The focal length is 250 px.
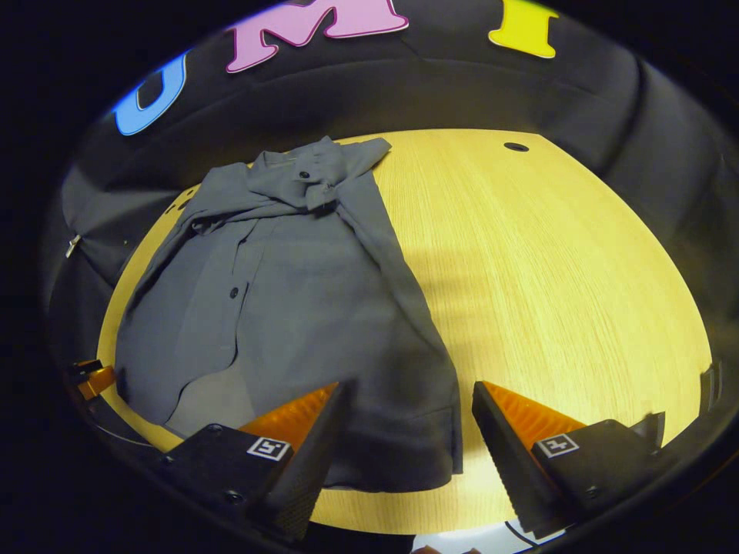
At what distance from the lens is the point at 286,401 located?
0.171m

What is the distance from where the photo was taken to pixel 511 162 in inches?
13.67

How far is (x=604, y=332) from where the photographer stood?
142 millimetres

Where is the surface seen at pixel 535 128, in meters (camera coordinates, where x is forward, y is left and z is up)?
(0.428, -0.414, 0.463)

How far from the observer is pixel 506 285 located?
20.1 cm

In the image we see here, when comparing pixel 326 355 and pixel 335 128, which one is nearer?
pixel 326 355

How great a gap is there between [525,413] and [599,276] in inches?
8.13

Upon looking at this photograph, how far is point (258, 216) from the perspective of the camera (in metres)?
0.354

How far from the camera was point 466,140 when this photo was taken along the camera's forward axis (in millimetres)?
433

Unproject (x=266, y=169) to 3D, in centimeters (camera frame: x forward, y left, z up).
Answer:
(47.8, 24.2, 27.2)

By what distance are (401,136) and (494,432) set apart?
2.013 ft

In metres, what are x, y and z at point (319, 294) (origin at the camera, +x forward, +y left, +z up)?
(0.235, 0.048, -0.019)

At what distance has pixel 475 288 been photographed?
0.207 m

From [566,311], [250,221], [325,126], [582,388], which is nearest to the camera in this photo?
[582,388]

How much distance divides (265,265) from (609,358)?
0.381 meters

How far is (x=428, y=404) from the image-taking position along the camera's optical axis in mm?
150

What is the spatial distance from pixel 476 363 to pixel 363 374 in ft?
0.285

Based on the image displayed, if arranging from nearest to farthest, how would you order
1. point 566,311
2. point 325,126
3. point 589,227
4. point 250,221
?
point 566,311 < point 589,227 < point 250,221 < point 325,126

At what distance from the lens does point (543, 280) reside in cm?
19.3

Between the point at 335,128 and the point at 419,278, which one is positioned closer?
the point at 419,278

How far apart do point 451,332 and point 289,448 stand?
0.510 feet

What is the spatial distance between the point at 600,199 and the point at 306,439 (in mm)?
486

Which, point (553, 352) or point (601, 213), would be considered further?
point (601, 213)
